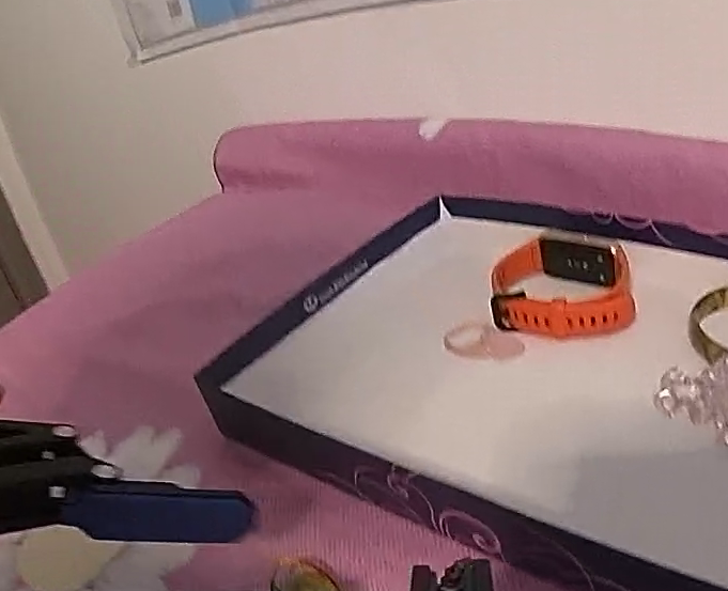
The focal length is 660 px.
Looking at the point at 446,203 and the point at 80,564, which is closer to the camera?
the point at 80,564

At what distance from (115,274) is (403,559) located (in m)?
0.389

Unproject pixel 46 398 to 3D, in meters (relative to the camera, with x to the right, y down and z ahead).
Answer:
(-0.198, 0.055, 0.370)

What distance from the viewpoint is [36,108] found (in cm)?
108.8

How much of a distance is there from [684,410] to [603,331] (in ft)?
0.193

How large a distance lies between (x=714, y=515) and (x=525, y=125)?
12.29 inches

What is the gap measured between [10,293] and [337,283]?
1.317 meters

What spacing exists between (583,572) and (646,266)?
18.5cm

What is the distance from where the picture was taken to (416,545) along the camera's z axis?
20.7cm

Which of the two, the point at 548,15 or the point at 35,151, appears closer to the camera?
the point at 548,15

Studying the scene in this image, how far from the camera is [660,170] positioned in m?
0.360

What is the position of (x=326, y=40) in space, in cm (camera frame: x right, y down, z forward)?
(-3.6, -21.9, 53.1)

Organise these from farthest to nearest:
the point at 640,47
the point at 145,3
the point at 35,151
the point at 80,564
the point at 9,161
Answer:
1. the point at 9,161
2. the point at 35,151
3. the point at 145,3
4. the point at 640,47
5. the point at 80,564

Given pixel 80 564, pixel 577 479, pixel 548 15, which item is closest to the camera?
pixel 577 479

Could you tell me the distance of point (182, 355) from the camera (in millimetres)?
363

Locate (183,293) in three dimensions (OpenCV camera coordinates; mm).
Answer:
(-123, -4, 437)

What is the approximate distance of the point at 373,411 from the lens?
272 mm

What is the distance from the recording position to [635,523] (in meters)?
0.188

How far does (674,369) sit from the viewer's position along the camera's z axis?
245mm

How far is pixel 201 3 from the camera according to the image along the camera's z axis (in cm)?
62.0

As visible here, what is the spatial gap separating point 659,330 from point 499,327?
0.073 m

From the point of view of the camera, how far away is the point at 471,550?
0.198m

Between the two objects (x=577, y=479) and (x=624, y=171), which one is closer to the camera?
(x=577, y=479)
